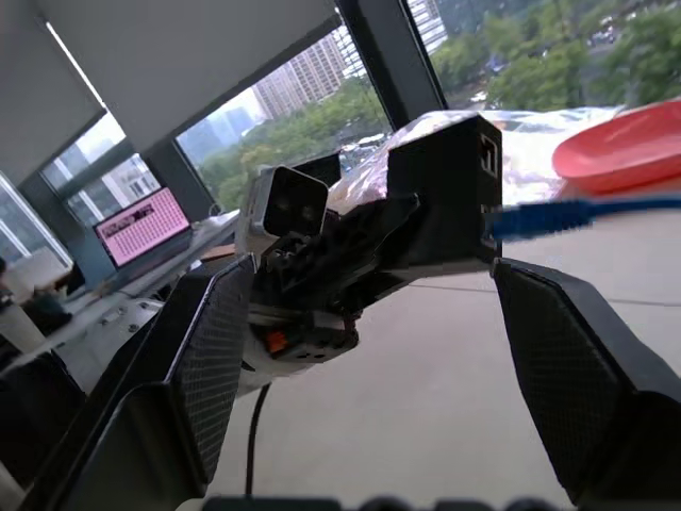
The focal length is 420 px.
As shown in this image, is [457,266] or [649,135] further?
[649,135]

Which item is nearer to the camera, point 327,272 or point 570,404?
point 570,404

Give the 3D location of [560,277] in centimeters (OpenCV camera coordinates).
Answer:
(4.4, 0.4, 8.2)

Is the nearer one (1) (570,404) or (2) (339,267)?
(1) (570,404)

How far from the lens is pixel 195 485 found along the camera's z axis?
2.66 inches

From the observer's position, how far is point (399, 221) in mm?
151

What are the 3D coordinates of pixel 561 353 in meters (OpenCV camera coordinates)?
(0.040, 0.017, 0.073)

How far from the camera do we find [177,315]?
70 mm

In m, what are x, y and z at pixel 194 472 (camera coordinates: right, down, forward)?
(-0.023, 0.035, 0.067)

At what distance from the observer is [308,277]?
17.5 cm

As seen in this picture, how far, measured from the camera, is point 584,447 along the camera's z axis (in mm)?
67

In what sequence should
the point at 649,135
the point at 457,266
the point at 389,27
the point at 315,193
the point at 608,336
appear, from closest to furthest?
1. the point at 608,336
2. the point at 457,266
3. the point at 315,193
4. the point at 649,135
5. the point at 389,27

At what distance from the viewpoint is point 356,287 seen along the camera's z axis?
180 mm

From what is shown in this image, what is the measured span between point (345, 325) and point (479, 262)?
8.0 centimetres

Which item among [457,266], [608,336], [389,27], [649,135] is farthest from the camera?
[389,27]

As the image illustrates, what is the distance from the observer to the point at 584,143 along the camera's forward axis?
1.509ft

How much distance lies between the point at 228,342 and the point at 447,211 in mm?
93

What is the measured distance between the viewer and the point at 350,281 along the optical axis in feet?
0.559

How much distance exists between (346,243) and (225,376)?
3.63 inches

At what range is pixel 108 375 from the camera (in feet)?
0.203

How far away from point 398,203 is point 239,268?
0.252ft
